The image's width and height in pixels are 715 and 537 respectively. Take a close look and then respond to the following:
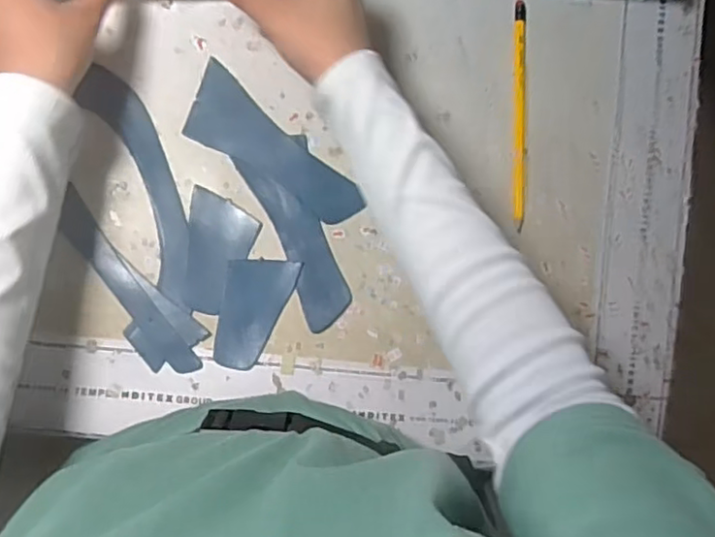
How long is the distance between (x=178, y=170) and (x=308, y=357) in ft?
0.539

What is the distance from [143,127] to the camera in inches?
17.70

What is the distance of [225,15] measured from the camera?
1.523 ft

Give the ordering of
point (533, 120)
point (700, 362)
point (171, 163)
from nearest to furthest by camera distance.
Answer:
point (171, 163), point (533, 120), point (700, 362)

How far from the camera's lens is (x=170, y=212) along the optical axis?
45.3 cm

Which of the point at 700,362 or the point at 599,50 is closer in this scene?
the point at 599,50

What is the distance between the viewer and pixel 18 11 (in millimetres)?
349

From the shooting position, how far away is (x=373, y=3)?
48.9cm

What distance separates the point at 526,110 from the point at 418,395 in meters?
0.236

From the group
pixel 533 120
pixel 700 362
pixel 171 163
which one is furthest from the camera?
pixel 700 362

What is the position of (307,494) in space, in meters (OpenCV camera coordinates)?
(-0.020, 0.090, 0.254)

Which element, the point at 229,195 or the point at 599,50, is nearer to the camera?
the point at 229,195

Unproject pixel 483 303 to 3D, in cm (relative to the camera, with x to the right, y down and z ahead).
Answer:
(6.9, 1.9, 35.3)

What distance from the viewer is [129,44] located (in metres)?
0.449

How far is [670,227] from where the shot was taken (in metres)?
0.518

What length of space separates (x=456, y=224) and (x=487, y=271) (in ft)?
0.103

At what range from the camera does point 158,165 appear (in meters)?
0.451

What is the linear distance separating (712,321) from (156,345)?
1.579m

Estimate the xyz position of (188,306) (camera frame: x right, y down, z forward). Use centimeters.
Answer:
(-12.1, 2.7, 45.4)

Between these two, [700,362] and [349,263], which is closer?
[349,263]

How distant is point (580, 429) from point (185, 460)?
185 millimetres

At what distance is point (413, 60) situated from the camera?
493mm

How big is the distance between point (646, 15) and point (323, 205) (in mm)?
304
